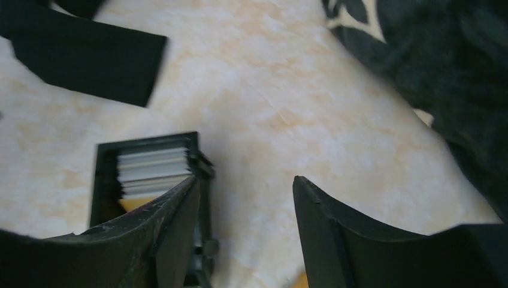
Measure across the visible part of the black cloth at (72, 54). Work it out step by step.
True span ≈ 12.3 cm
Endpoints: (63, 87), (84, 18)
Apparent span = √((84 − 63)² + (87 − 18)²) = 72 px
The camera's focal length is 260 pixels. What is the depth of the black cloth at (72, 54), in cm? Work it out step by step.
Depth = focal length × true span / apparent span = 260 × 12.3 / 72 = 44.4 cm
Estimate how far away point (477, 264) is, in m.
0.04
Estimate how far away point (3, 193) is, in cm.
36.9
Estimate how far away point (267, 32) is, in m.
0.41
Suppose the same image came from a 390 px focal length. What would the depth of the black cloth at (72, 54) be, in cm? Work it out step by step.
Depth = focal length × true span / apparent span = 390 × 12.3 / 72 = 66.6 cm
